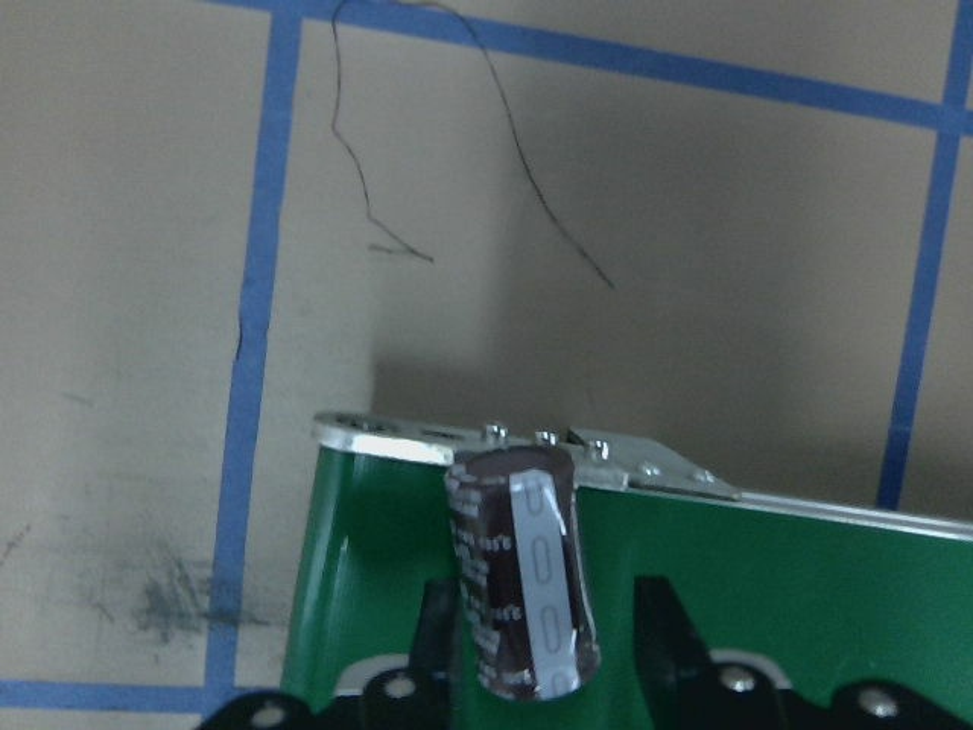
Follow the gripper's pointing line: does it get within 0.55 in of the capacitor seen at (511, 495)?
No.

